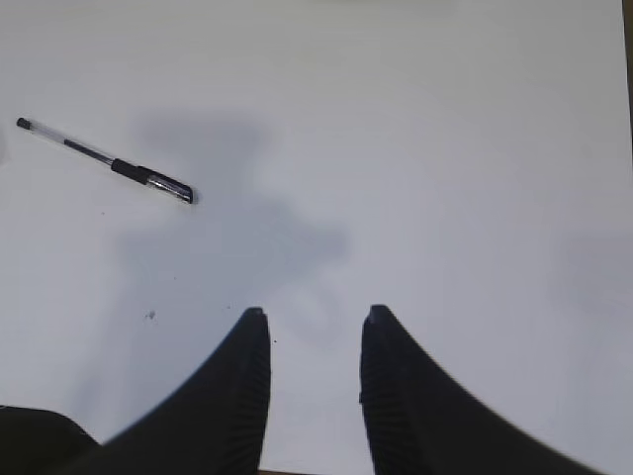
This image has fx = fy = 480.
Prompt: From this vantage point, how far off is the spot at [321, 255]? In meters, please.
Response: 0.386 m.

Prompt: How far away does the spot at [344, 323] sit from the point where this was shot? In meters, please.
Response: 0.375 m.

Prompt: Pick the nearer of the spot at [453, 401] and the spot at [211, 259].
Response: The spot at [453, 401].

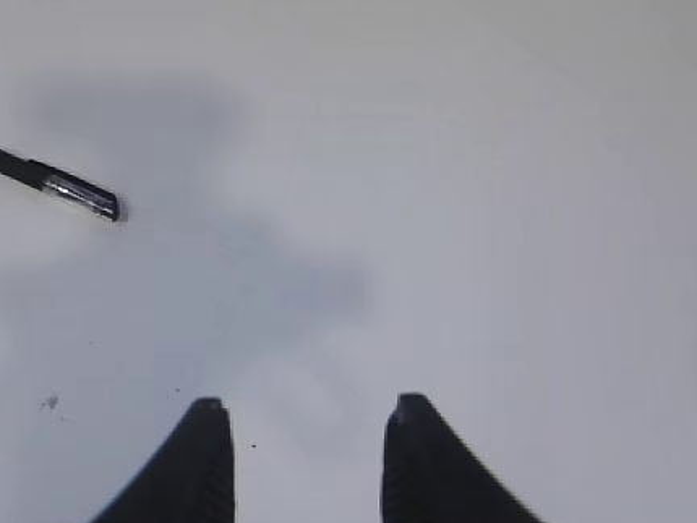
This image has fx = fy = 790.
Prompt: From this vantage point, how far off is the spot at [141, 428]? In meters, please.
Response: 0.362 m.

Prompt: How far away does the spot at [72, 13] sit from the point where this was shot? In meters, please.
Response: 0.403 m.

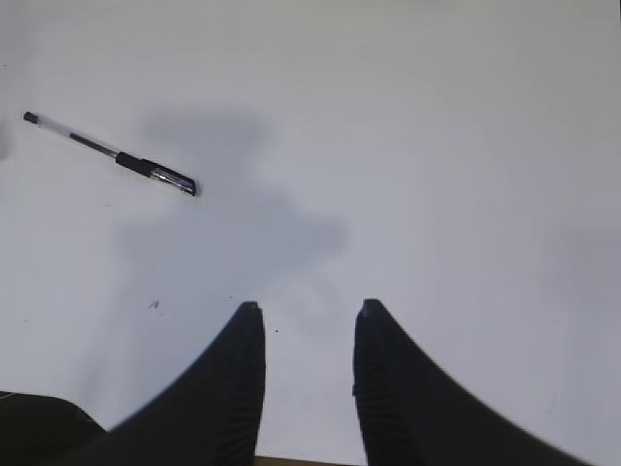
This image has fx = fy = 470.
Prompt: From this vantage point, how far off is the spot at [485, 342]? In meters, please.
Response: 0.377 m.

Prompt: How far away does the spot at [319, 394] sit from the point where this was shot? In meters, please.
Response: 0.359 m.

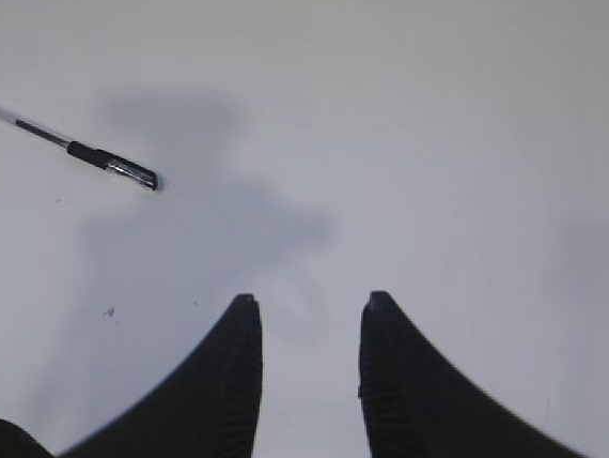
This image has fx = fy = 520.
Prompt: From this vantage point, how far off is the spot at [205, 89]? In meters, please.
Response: 0.406 m.

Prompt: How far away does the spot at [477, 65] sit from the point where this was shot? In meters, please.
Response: 0.435 m.

